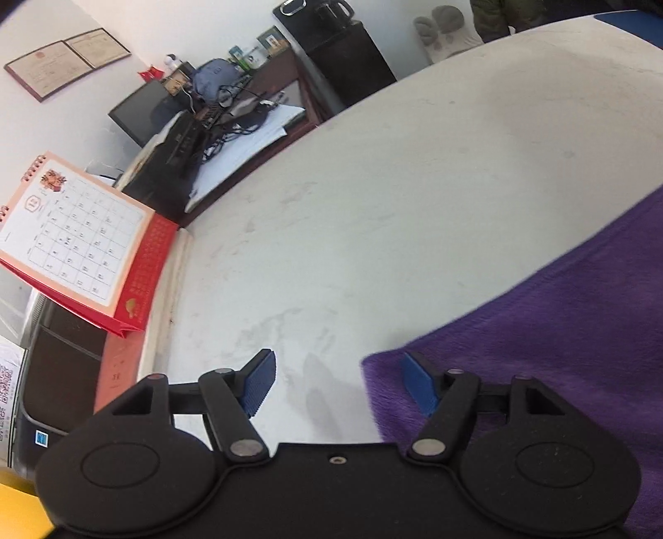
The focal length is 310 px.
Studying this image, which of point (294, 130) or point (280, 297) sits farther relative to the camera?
point (294, 130)

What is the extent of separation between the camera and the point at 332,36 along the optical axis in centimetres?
115.9

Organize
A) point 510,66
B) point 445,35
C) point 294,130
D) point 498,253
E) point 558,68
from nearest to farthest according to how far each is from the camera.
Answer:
point 498,253 → point 558,68 → point 510,66 → point 294,130 → point 445,35

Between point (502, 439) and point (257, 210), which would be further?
point (257, 210)

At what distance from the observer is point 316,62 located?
1212 mm

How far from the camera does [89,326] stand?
1.173 ft

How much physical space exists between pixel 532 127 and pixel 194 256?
398 mm

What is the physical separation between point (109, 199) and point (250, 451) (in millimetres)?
381

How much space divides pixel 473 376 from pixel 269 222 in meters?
0.26

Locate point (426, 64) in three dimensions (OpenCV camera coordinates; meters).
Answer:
(0.504, -1.233, 1.423)

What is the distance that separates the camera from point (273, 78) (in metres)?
0.85

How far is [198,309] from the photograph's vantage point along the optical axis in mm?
307

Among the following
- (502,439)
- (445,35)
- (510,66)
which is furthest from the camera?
(445,35)

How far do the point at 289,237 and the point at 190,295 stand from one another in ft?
0.49

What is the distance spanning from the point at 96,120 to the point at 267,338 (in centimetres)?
125.1

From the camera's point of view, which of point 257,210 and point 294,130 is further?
point 294,130

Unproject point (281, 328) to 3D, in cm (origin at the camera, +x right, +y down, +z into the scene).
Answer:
(-4.2, 3.6, 22.7)

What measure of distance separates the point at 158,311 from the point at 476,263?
0.32 m

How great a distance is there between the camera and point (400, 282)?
191 millimetres

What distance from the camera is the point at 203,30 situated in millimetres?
1147

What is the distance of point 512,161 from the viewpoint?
7.31 inches

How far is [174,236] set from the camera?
37.3cm

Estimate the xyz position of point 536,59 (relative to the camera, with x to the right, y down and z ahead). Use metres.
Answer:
(0.216, -0.240, 0.221)
